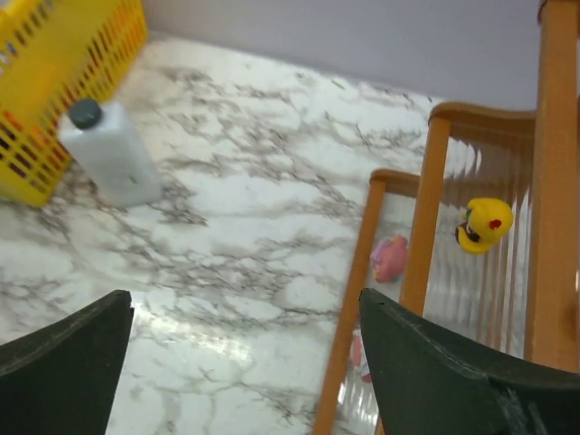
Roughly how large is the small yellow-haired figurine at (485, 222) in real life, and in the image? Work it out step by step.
Actual size ≈ 5.2 cm
Opposite edges: (471, 253), (497, 199)
Size in the image = sqrt((497 - 471)^2 + (253 - 199)^2) = 60 px
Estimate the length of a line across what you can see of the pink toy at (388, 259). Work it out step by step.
Actual size ≈ 4.9 cm
Opposite edges: (388, 239), (388, 282)
Size in the image = 282 - 239 = 43 px
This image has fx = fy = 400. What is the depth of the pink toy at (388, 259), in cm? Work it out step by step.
Distance from the camera = focal length * actual size / size in the image = 400 * 4.9 / 43 = 45.6 cm
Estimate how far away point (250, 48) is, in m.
0.691
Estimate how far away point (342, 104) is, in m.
0.636
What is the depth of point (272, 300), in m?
0.515
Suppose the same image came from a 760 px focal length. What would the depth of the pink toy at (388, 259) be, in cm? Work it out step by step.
Distance from the camera = focal length * actual size / size in the image = 760 * 4.9 / 43 = 86.6 cm
